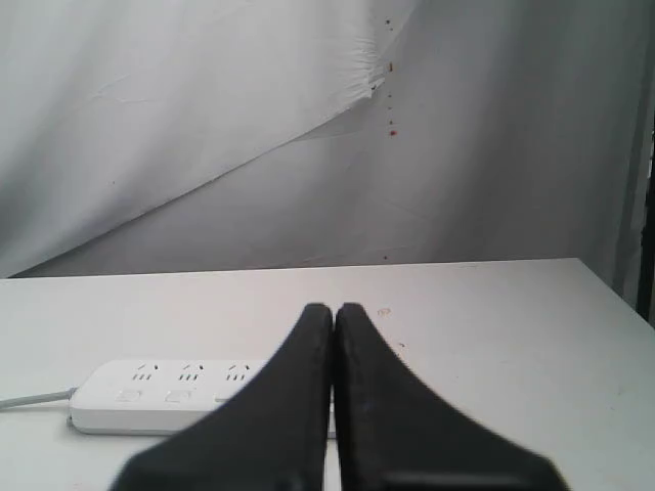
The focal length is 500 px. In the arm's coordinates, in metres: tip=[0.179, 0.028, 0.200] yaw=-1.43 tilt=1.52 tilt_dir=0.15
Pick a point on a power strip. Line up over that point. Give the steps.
Power strip: at (130, 396)
Where the gripper would land: below the picture
Offset right in the picture ≈ -0.173 m
Offset up in the picture ≈ 0.234 m
Picture right, in the arm's axes = (cos(yaw), sin(yaw)) = (cos(-1.43), sin(-1.43)) = (0.140, -0.990)
Picture up, in the arm's axes = (-sin(yaw), cos(yaw)) = (0.990, 0.140)
Move = offset right × picture right + offset up × picture up = -0.173 × (0.140, -0.990) + 0.234 × (0.990, 0.140) = (0.207, 0.204) m
Target = tip + move = (0.179, 0.028) + (0.207, 0.204) = (0.386, 0.232) m
Distance to move = √(0.207² + 0.204²) = 0.291 m
Lined up already (within 0.02 m)? 0.291 ≥ 0.02, so no
